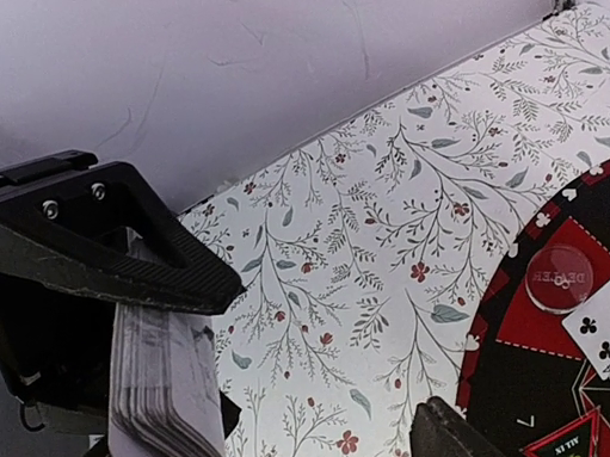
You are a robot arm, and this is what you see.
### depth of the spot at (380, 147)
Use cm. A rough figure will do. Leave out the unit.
46

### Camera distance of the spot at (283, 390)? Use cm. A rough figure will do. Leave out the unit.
35

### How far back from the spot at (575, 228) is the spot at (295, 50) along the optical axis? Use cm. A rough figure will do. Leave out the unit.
17

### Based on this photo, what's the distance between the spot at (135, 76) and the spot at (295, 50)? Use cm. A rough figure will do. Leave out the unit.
20

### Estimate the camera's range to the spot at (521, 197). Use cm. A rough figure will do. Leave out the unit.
35

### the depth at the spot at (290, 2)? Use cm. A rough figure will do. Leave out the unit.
44

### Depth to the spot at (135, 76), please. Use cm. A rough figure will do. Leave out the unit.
45

